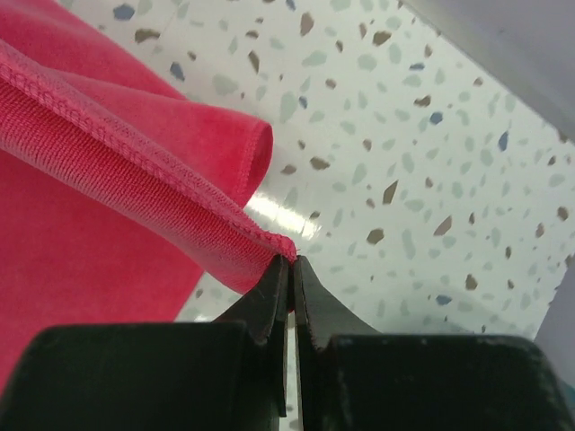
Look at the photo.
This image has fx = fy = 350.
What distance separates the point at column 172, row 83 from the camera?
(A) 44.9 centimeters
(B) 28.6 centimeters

(B)

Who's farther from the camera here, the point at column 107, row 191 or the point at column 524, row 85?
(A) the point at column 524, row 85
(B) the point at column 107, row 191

(A)

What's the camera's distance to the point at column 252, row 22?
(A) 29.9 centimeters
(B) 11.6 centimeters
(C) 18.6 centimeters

(A)

